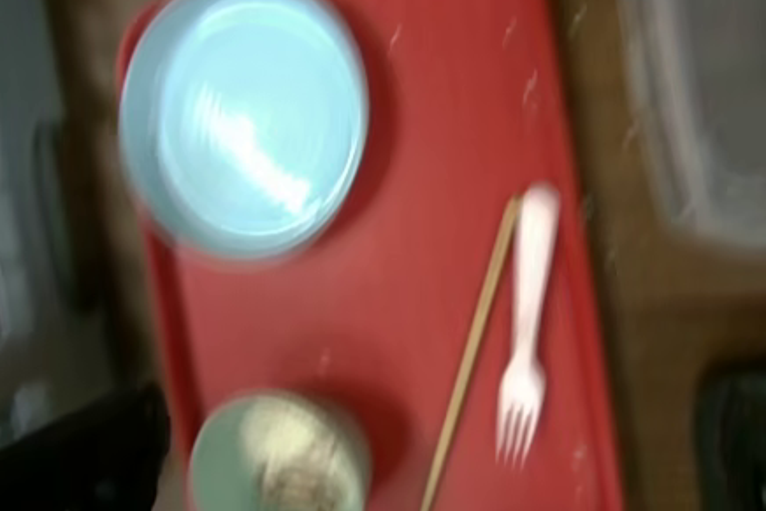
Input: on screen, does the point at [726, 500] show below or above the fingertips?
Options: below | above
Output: below
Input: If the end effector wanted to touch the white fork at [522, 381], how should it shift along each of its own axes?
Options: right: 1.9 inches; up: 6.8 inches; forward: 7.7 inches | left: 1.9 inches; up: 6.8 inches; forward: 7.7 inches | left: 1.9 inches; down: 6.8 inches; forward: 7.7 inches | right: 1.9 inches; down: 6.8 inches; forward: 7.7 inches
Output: right: 1.9 inches; down: 6.8 inches; forward: 7.7 inches
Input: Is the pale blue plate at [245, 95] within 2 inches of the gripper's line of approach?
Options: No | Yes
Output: No
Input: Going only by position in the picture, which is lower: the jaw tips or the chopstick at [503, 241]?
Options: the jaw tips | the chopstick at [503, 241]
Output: the jaw tips
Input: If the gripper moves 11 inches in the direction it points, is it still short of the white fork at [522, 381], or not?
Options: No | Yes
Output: No
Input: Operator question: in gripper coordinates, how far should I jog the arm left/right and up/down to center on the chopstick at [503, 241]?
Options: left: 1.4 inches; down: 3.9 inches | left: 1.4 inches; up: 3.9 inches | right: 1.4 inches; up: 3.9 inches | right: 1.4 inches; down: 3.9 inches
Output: right: 1.4 inches; down: 3.9 inches
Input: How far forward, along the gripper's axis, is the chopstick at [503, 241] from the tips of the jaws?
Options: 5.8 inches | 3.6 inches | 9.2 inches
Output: 9.2 inches
